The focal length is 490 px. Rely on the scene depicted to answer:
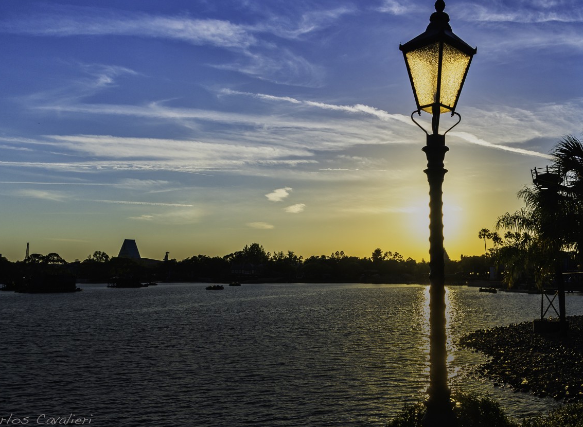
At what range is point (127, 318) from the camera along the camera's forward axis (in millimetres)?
79492

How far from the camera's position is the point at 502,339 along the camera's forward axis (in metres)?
41.7

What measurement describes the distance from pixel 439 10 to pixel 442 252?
140 inches

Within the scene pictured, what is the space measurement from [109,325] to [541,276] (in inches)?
2157

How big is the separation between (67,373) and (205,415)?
1577 centimetres

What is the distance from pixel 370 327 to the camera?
204 feet

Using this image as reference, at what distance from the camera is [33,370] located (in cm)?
3564

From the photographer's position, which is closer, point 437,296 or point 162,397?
point 437,296

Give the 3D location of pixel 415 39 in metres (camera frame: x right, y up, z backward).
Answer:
(1.74, 2.44, -6.92)

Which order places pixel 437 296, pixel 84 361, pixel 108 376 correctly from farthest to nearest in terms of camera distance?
pixel 84 361
pixel 108 376
pixel 437 296

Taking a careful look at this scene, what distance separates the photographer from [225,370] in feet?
113

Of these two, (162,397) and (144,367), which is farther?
(144,367)

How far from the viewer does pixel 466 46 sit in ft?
22.4

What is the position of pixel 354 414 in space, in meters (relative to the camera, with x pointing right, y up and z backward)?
(3.01, -9.58, -23.43)

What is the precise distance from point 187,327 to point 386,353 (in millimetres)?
31576

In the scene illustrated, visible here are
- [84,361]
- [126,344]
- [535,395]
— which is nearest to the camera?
[535,395]

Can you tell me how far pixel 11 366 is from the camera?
37537 millimetres

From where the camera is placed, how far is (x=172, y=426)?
72.3 feet

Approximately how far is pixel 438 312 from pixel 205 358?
3577 centimetres

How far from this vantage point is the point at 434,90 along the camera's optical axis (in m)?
6.92

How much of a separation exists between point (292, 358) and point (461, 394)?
976 inches

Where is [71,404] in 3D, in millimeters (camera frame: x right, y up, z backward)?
(-11631, -10073, -25984)
